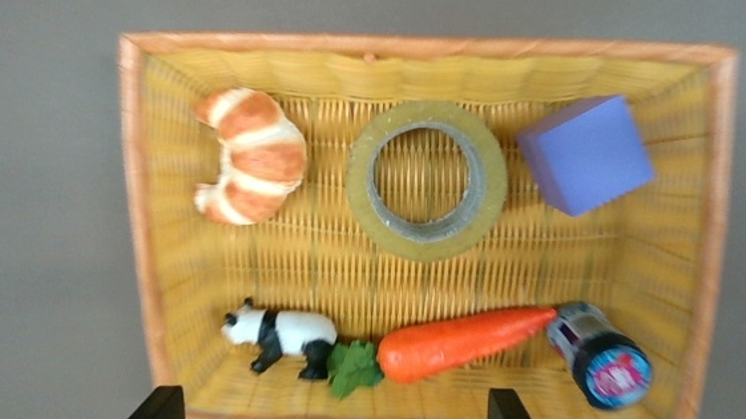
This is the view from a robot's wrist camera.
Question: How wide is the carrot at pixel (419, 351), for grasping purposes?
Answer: 1.3 inches.

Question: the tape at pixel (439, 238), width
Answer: 4.3 inches.

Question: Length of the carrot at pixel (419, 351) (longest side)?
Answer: 5.5 inches.

